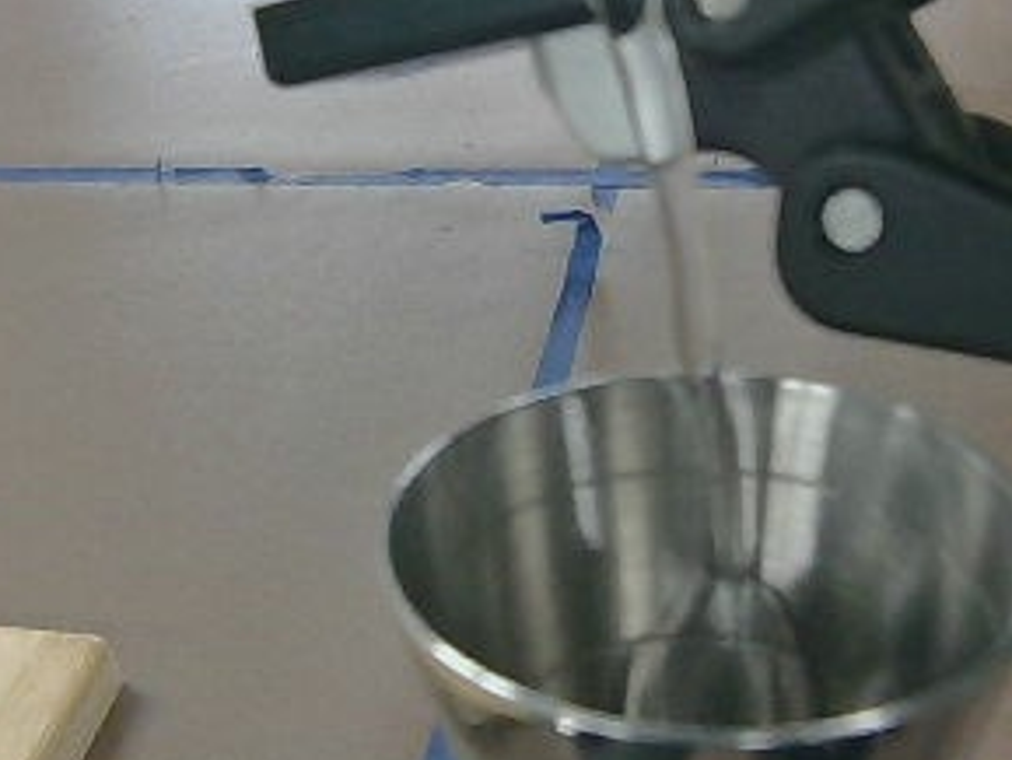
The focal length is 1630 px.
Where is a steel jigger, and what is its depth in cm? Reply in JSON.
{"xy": [716, 674], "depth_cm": 17.6}
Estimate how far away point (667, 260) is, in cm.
53.7
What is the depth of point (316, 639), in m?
0.415
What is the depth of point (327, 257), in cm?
56.3
